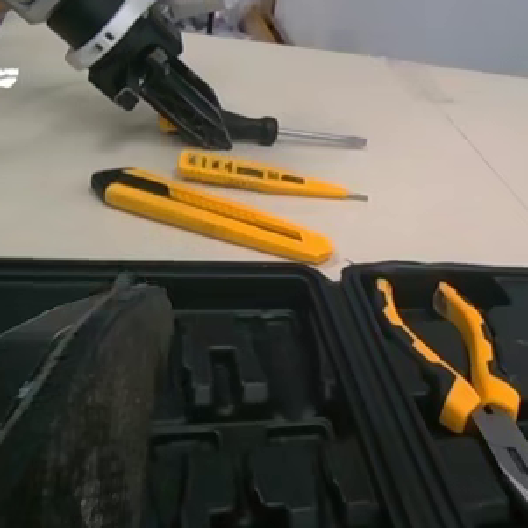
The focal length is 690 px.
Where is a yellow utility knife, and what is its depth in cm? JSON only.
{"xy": [130, 190], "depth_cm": 39.2}
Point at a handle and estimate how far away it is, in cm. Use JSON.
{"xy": [453, 397], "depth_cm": 27.4}
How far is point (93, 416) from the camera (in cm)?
7.0
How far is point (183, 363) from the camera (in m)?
0.272
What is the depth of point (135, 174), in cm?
40.8
